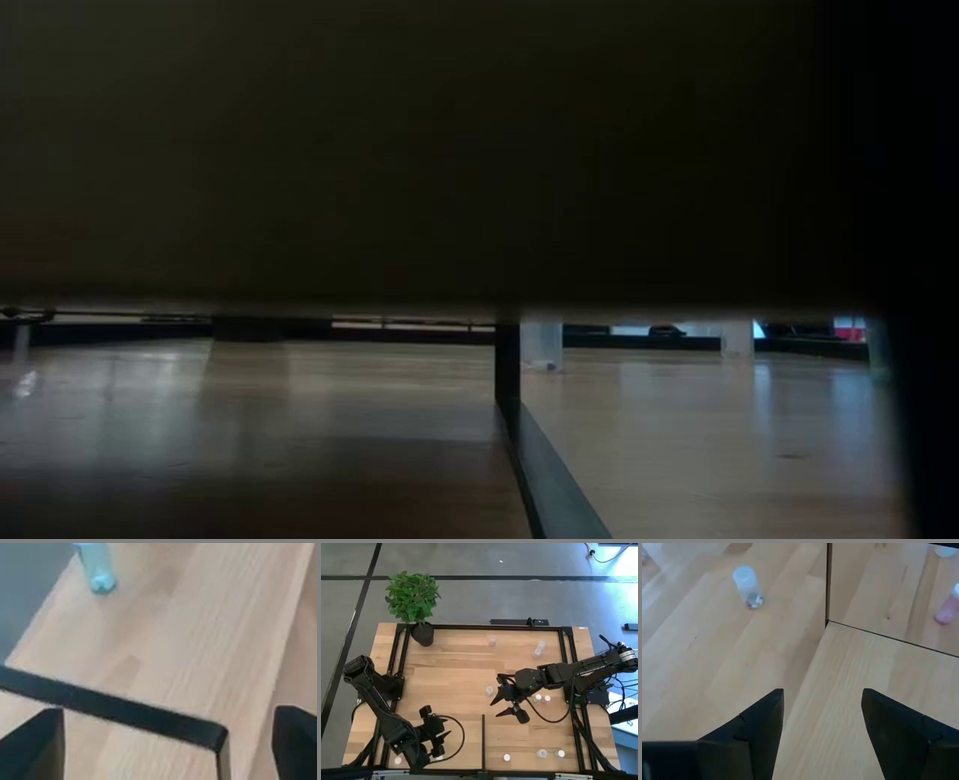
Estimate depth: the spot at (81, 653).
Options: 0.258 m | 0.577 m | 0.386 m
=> 0.386 m
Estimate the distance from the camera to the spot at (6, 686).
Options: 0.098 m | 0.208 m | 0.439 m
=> 0.208 m
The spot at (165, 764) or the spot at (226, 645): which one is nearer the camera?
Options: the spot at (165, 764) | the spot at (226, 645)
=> the spot at (165, 764)
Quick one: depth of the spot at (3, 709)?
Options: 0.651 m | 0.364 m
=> 0.364 m
